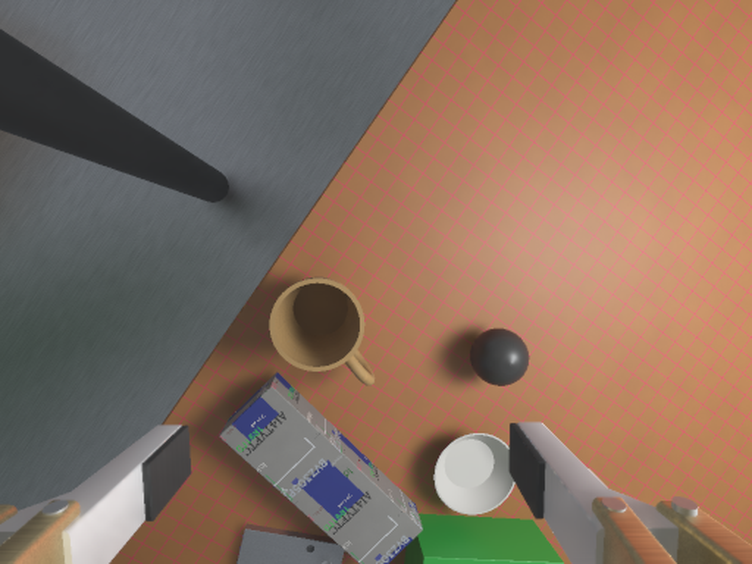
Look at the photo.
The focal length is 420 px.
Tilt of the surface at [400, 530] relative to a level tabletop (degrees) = 0
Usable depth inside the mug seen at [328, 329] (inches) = 3
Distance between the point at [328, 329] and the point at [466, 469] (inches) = 8
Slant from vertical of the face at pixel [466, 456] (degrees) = 90
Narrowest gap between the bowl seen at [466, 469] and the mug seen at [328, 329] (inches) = 4
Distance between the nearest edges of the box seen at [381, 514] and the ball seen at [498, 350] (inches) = 6
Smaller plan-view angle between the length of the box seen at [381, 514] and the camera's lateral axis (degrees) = 46
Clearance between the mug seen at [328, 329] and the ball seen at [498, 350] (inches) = 4
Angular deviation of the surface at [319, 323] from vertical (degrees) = 90
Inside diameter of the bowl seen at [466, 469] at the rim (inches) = 3
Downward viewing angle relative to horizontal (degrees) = 82
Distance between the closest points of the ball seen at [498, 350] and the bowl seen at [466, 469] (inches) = 2
